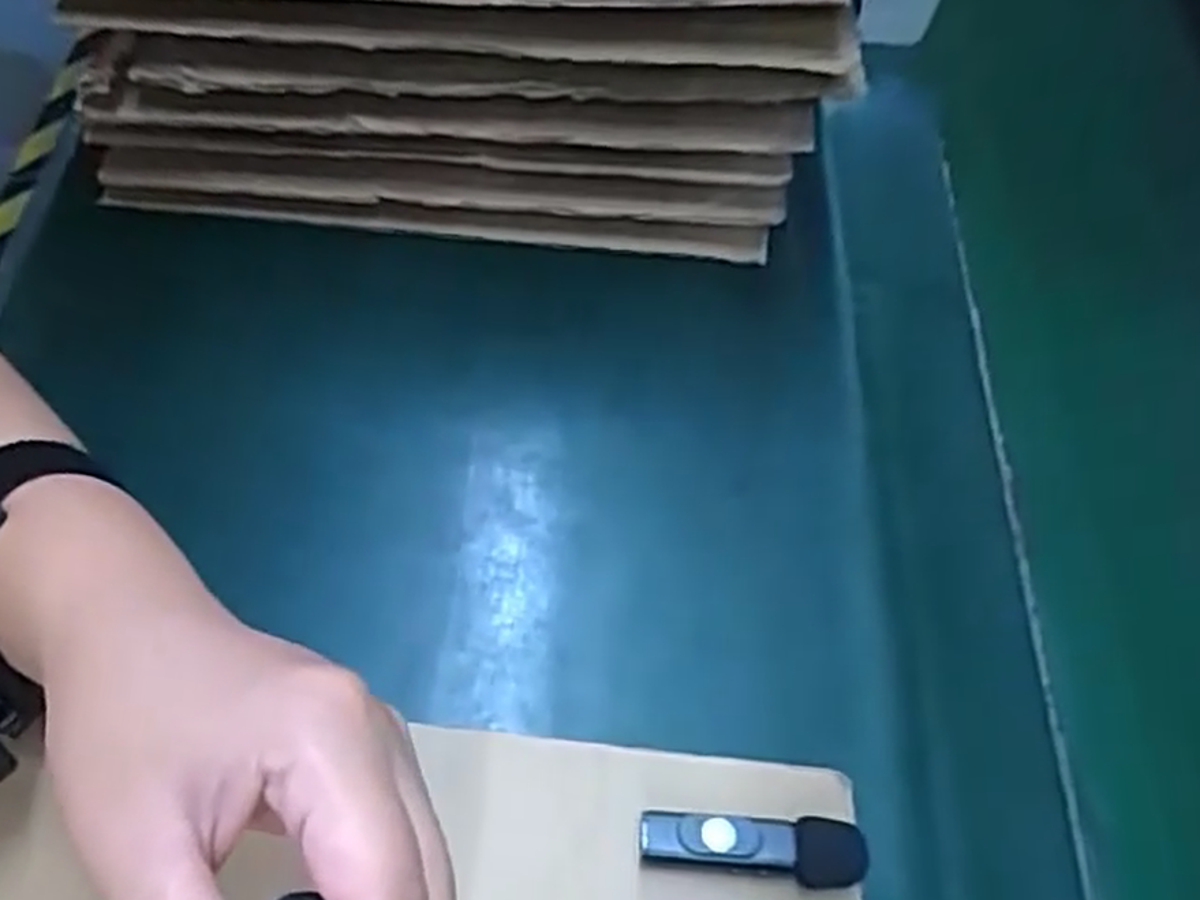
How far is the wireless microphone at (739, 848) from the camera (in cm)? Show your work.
Opposite edges: (639, 847), (868, 854)
Real size across the line of sight ≈ 6.8 cm
Size in pixels = √((868 - 639)² + (854 - 847)²) = 229 px
Focal length ≈ 1020 px
Depth = focal length · real size / size in pixels = 1020 · 6.8 / 229 = 30.3 cm
